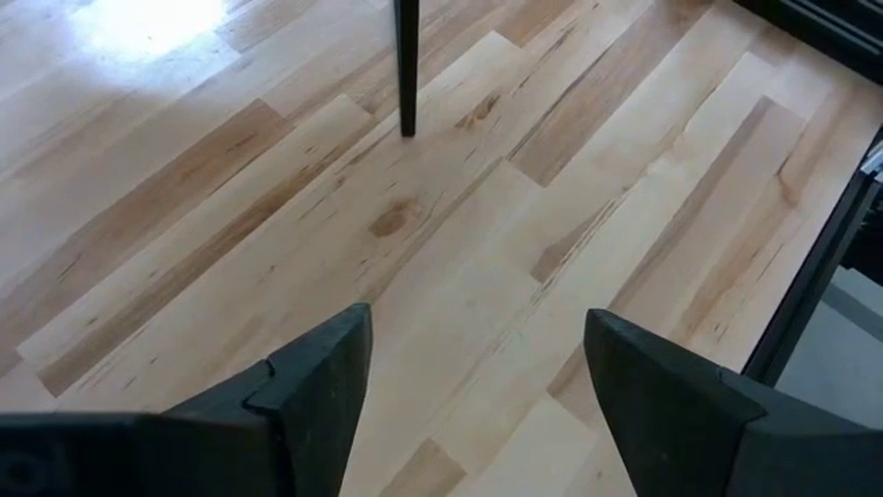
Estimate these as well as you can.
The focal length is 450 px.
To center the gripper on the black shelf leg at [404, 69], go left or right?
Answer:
Left, that's it.
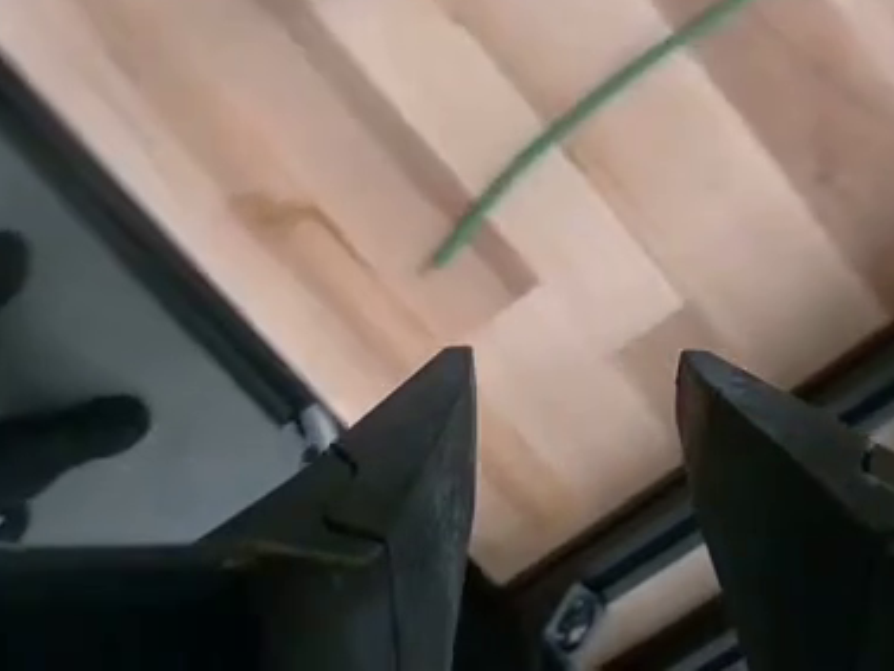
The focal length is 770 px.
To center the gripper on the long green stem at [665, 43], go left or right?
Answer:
Right, that's it.
